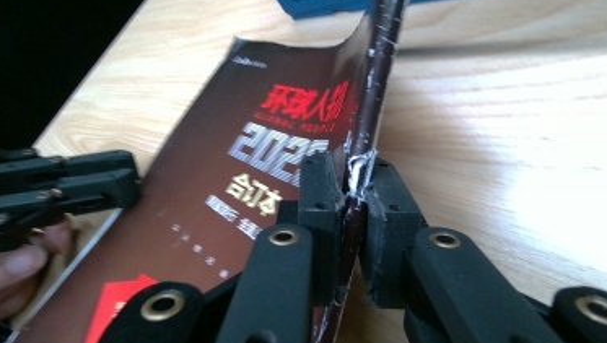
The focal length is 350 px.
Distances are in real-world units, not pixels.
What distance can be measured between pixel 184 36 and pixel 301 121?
226 mm

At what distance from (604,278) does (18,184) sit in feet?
0.94

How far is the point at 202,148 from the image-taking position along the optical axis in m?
0.22

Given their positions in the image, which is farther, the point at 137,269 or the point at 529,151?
the point at 137,269

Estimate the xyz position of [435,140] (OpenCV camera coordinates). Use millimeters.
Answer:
(54, -13, 142)

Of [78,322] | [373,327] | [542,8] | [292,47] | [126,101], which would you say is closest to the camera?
[373,327]

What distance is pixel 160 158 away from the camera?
9.64 inches

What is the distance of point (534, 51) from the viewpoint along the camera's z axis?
0.14 metres

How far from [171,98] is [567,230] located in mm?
282

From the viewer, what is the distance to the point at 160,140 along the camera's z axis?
272mm

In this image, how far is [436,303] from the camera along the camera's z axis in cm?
6.1

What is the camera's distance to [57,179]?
0.750ft

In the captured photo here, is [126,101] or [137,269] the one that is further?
[126,101]

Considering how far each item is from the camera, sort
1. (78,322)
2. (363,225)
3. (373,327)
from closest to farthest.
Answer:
(363,225) → (373,327) → (78,322)

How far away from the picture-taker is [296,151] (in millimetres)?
173

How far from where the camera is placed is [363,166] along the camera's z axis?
0.292ft

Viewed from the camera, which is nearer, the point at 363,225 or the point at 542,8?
the point at 363,225

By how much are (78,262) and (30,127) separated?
3.177ft

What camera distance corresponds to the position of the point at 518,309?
0.05 m

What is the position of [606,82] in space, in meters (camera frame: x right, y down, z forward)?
(0.103, -0.031, 0.117)

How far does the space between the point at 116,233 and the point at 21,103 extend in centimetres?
98.0

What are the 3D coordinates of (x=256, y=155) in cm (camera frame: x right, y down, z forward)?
(-2.5, -0.9, 18.8)

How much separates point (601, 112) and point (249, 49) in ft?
0.69
